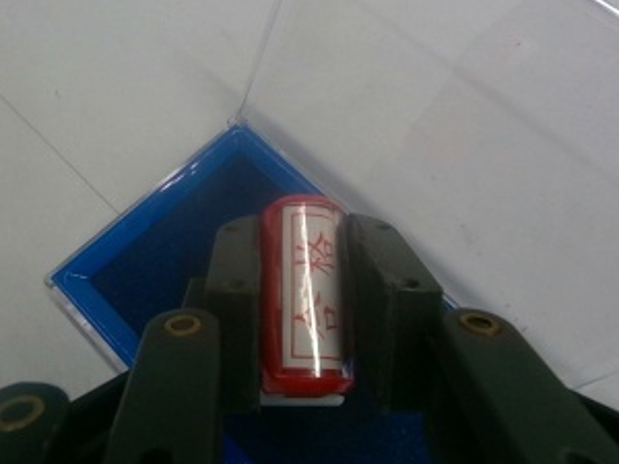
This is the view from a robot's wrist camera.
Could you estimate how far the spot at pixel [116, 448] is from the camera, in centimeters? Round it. 5 cm.
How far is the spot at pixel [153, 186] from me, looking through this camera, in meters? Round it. 0.16 m.
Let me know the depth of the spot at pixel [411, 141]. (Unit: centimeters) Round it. 19 cm.
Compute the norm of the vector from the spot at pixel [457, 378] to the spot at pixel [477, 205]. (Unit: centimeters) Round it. 13 cm.
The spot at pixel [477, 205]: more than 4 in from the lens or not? Yes.
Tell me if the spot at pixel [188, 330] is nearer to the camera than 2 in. No.
